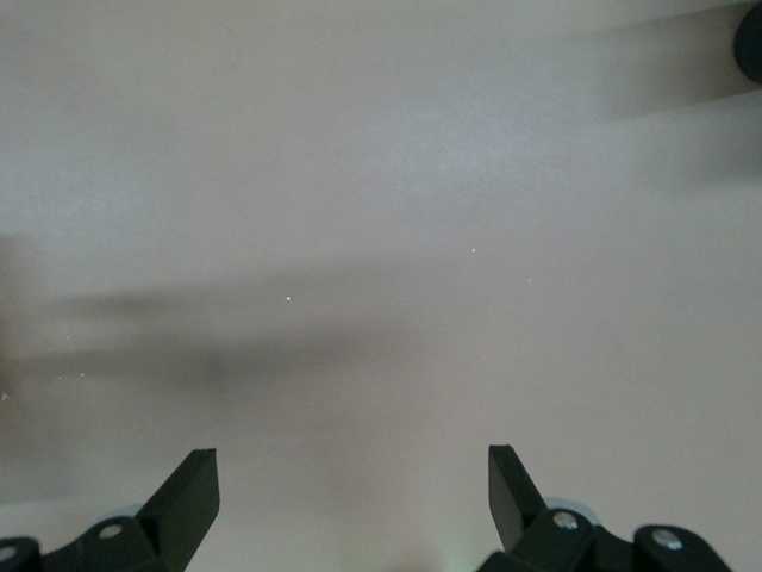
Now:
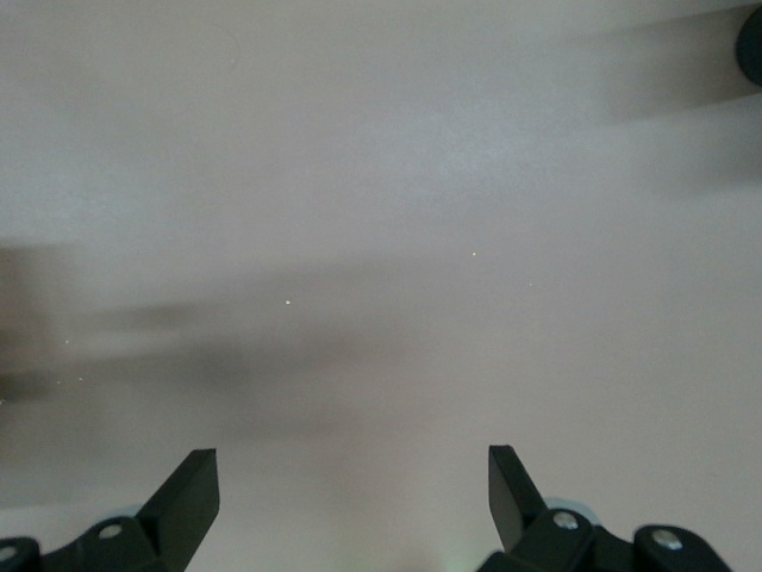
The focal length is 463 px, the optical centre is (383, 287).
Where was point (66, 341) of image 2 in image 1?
[65, 338]
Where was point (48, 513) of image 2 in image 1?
[46, 511]
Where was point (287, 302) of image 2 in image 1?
[285, 298]
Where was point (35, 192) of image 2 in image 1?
[36, 189]
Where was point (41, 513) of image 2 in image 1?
[39, 511]
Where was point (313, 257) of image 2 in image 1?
[313, 254]
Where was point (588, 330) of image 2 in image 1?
[588, 327]
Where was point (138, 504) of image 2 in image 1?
on the gripper
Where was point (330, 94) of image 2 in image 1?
[330, 91]
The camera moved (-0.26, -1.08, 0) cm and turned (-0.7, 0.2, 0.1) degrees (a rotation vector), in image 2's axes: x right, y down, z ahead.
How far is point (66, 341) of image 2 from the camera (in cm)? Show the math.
Match in image 1: (65, 338)
Lens distortion: small
Without the rotation = (65, 338) rotated by (0.7, -0.2, -0.1) degrees = (63, 333)
Disparity in y = 333 - 341 = -8 px, too small to triangulate
Estimated depth: about 61.9 cm
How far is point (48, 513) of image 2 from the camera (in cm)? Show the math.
Match in image 1: (46, 511)
Lens distortion: small
Without the rotation = (46, 511) rotated by (0.7, -0.2, -0.1) degrees = (46, 505)
Disparity in y = 505 - 513 = -8 px, too small to triangulate
Estimated depth: about 67.3 cm
